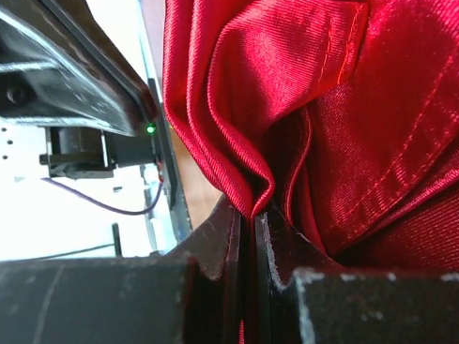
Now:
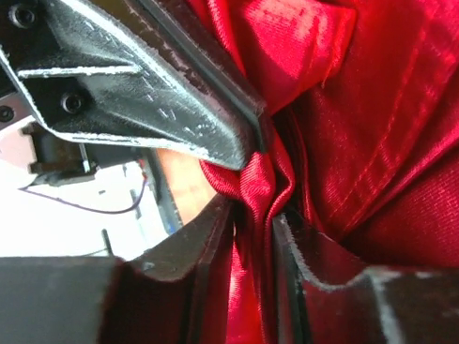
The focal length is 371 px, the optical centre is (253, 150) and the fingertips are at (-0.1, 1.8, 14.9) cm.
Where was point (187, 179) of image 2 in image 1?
[201, 188]
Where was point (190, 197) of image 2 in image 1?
[203, 205]
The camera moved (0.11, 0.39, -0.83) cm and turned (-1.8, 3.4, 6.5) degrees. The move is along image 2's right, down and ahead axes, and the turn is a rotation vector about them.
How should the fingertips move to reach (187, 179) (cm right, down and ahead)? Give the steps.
In image 1: (201, 188)
Lens distortion: small
With the camera's turn undone = (201, 188) rotated by (1.8, -3.4, -6.5) degrees = (183, 184)
Shift in y = 184 - 179 = 5 px, too small to triangulate
Depth ≈ 33.2 cm
Right of the camera = (x - centre x) × depth / focal length = (187 - 253) × 33.2 / 371 = -5.9 cm
Down from the camera = (y - centre y) × depth / focal length = (179 - 150) × 33.2 / 371 = 2.6 cm
From the fingertips = (right, down, depth) - fingertips = (-5.9, 2.6, 33.2) - (-0.1, 1.8, 14.9) = (-5.8, 0.8, 18.3) cm
If I closed now, would that point be between the fingertips? no
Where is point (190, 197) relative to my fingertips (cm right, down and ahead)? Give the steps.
In image 1: (203, 205)
Lens distortion: small
With the camera's turn undone = (203, 205) rotated by (1.8, -3.4, -6.5) degrees = (187, 200)
Shift in x = 187 - 190 = -3 px, too small to triangulate
Depth ≈ 33.5 cm
Right of the camera = (x - centre x) × depth / focal length = (190 - 253) × 33.5 / 371 = -5.7 cm
Down from the camera = (y - centre y) × depth / focal length = (197 - 150) × 33.5 / 371 = 4.2 cm
From the fingertips = (right, down, depth) - fingertips = (-5.7, 4.2, 33.5) - (-0.1, 1.8, 14.9) = (-5.6, 2.4, 18.6) cm
If I closed now, would that point be between the fingertips? no
